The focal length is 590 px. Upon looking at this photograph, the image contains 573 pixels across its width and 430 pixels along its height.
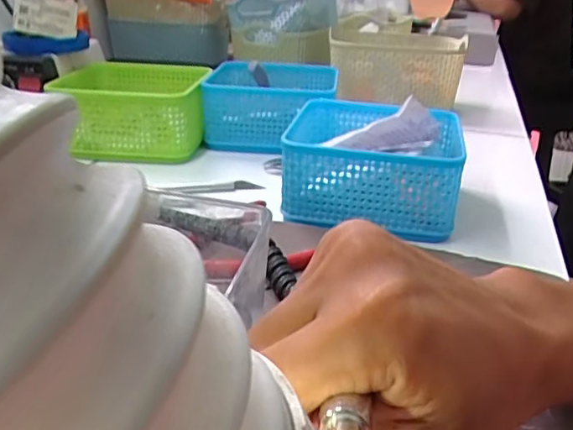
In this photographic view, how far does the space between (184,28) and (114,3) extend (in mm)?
97

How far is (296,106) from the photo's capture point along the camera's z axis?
21.37 inches

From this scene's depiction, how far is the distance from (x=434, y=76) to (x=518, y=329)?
531 millimetres

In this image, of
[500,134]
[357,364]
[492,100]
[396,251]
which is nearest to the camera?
[357,364]

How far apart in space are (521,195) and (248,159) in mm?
253

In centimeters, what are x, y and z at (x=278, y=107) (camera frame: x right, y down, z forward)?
(-0.7, -9.9, 54.6)

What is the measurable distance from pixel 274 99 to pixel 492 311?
15.33 inches

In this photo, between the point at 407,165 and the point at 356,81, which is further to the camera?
the point at 356,81

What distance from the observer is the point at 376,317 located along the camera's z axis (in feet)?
0.501

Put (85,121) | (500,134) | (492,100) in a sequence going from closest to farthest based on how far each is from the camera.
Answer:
(85,121)
(500,134)
(492,100)

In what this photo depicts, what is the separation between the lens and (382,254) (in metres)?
0.170

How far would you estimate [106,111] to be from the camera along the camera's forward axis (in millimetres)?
515

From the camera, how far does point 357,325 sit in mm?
153

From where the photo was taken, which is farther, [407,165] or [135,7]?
[135,7]

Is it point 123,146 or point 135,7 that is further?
point 135,7

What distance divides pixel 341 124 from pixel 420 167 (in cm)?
14.6

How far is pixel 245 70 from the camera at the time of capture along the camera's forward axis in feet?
2.077

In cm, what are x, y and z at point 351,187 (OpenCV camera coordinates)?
(4.5, -1.9, 40.6)

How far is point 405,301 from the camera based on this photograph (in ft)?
0.507

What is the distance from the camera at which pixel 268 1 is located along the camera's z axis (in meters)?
0.699

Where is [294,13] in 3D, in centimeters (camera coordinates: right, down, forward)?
(0.9, -24.6, 71.7)

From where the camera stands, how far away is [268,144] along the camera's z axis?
562mm

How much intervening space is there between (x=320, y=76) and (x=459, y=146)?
205 millimetres
